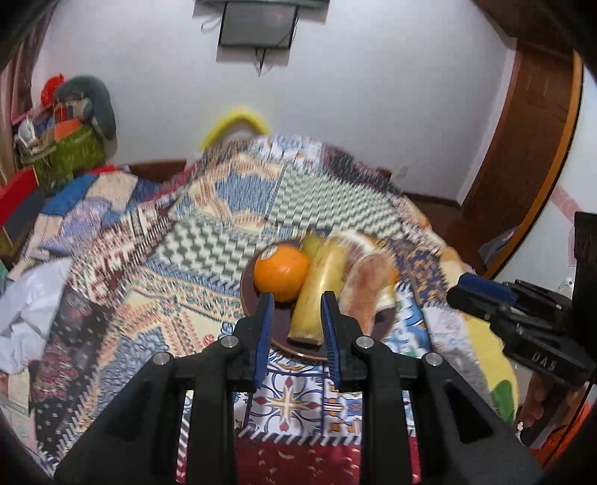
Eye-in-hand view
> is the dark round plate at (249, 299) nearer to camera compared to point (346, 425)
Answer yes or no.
no
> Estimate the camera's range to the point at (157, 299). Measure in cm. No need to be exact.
22
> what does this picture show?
a robot-style gripper hovering in front of a plate of fruit and other food-like items on a patterned bed in a room.
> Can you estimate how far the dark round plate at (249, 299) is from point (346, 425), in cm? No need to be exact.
17
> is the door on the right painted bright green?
no, it's brown
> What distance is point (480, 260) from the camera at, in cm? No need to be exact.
141
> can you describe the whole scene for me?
a gripper with black and blue fingers is reaching over a bed covered in a colourful patchwork-style spread, where a dark round plate holds an orange and some other food-like items. behind it there's a plain pale wall with a dark box mounted up high, and a brown wooden door on the right. on the left there's a pile of assorted things and some white fabric or plastic.
